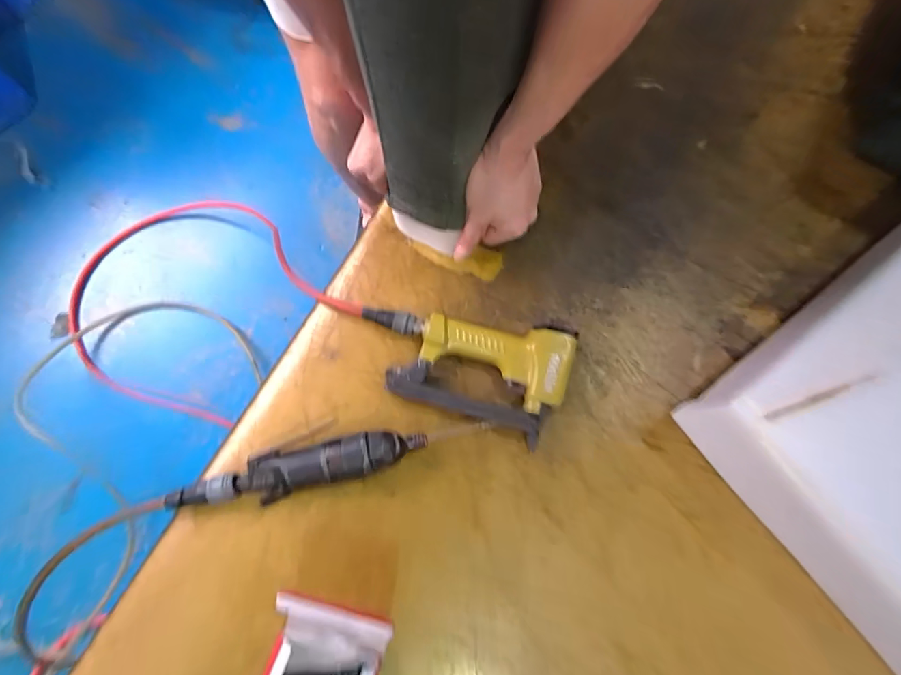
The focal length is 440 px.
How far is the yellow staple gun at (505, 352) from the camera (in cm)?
50.5
